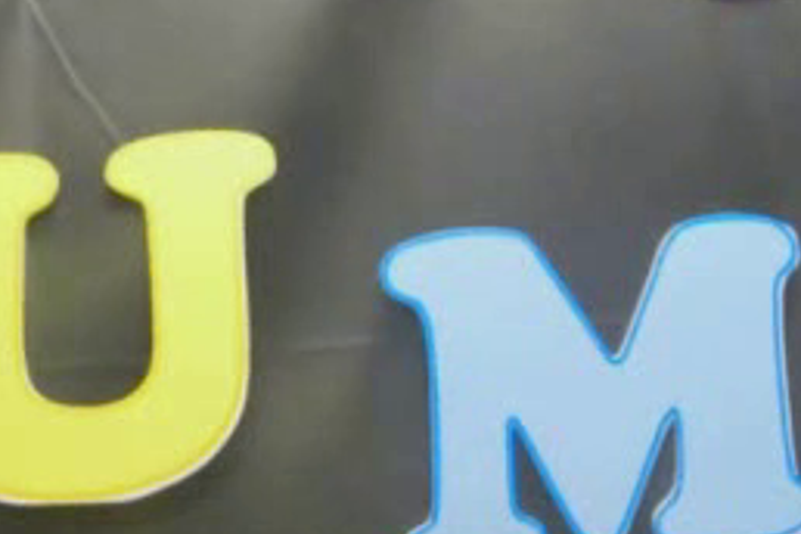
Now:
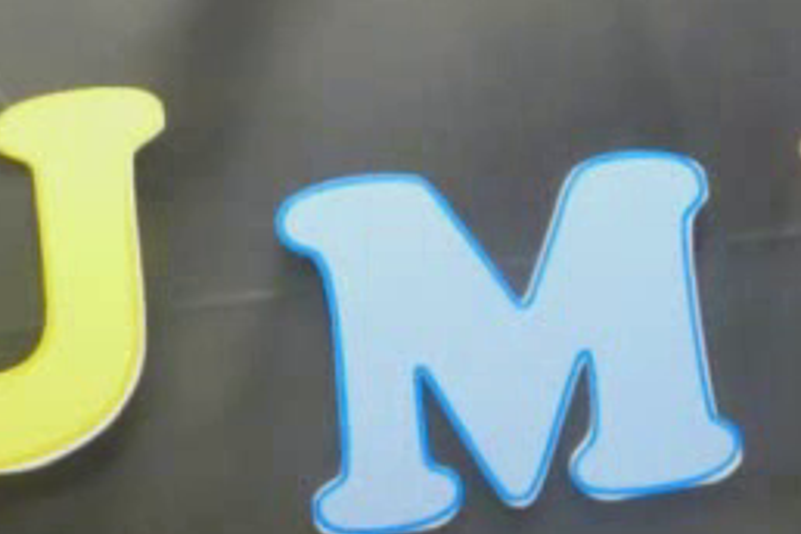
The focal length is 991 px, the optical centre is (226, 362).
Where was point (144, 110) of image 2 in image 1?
[255, 153]
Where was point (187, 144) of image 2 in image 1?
[296, 189]
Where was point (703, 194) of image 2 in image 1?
[795, 257]
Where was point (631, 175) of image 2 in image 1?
[727, 236]
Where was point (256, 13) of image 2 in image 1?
[366, 62]
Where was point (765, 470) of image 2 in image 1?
out of view
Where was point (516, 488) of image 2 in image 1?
out of view
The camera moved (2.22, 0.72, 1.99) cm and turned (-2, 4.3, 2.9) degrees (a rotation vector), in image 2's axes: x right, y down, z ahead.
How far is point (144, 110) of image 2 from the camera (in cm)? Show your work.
Match in image 1: (255, 153)
Lens distortion: too large to triangulate
Depth by eye ≈ 77.1 cm
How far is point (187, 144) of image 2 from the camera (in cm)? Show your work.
Match in image 1: (296, 189)
Lens distortion: too large to triangulate
Depth by eye ≈ 77.6 cm
